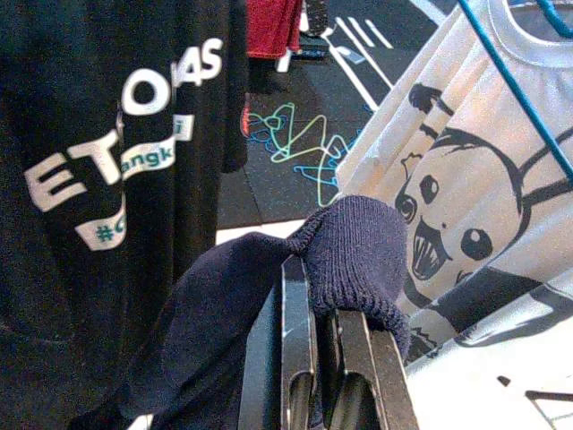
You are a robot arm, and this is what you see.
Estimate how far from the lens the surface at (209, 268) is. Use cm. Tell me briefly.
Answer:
The surface at (209, 268) has a depth from the camera of 12.4 cm.
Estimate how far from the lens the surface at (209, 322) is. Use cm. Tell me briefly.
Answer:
The surface at (209, 322) has a depth from the camera of 12.2 cm.
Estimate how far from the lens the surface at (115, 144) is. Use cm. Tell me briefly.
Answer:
The surface at (115, 144) has a depth from the camera of 25.4 cm.
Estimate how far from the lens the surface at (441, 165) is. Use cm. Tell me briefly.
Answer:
The surface at (441, 165) has a depth from the camera of 44.2 cm.
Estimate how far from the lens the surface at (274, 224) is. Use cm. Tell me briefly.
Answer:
The surface at (274, 224) has a depth from the camera of 103.6 cm.
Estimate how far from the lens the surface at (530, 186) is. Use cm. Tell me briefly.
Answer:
The surface at (530, 186) has a depth from the camera of 35.2 cm.
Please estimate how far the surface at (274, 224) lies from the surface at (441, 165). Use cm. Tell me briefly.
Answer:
The distance from the surface at (274, 224) to the surface at (441, 165) is 64.2 cm.
